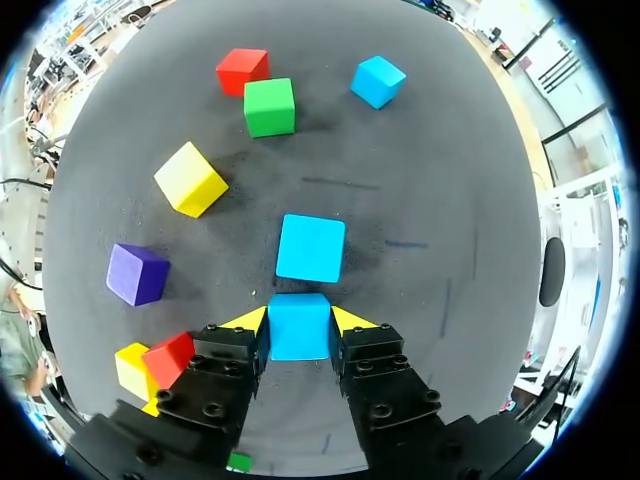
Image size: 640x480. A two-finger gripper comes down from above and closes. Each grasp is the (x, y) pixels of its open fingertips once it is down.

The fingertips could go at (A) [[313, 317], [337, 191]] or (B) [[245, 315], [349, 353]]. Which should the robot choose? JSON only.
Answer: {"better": "A", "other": "misses"}

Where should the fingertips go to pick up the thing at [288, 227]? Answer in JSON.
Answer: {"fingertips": [[262, 246], [352, 252]]}

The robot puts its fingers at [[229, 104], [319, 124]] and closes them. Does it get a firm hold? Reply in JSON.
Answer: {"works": true}

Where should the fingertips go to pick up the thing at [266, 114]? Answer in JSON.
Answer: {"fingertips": [[233, 120], [308, 111]]}

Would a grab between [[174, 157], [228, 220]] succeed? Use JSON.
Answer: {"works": true}

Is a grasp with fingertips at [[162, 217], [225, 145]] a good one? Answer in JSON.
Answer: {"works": true}

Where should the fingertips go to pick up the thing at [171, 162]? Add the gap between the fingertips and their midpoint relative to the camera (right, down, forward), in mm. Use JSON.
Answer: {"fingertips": [[169, 213], [227, 158]], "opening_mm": 53, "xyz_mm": [-70, -30, 120]}

